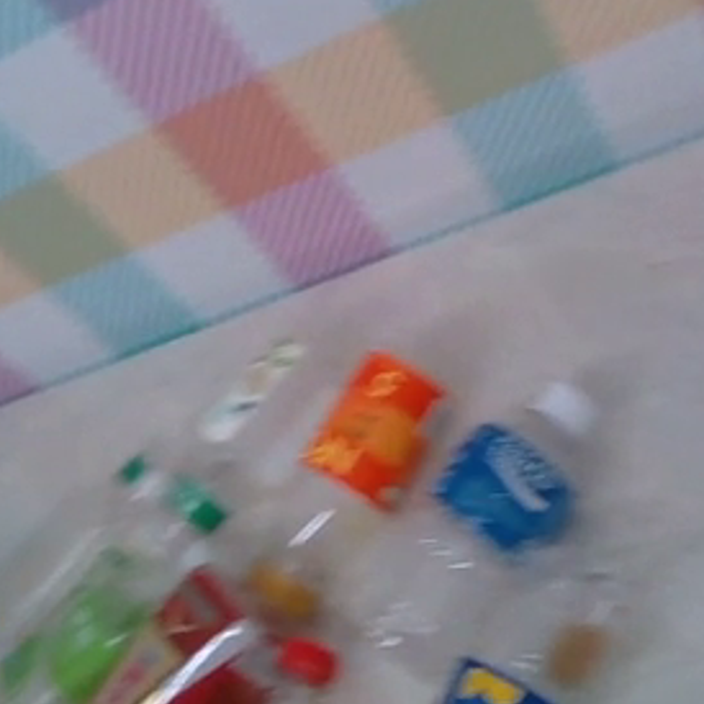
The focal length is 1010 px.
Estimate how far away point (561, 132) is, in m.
0.68
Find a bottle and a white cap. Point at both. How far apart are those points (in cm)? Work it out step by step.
Bottle: pixel (355, 471), depth ≈ 54.8 cm
White cap: pixel (561, 404), depth ≈ 51.7 cm
Difference across the image ≈ 11.4 cm
Depth difference = 54.8 - 51.7 = 3.1 cm
Straight-line distance = sqrt(difference across the image^2 + depth difference^2) = sqrt(11.4^2 + 3.1^2) = 11.8 cm
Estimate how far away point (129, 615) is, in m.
0.56
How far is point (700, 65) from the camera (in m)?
0.64
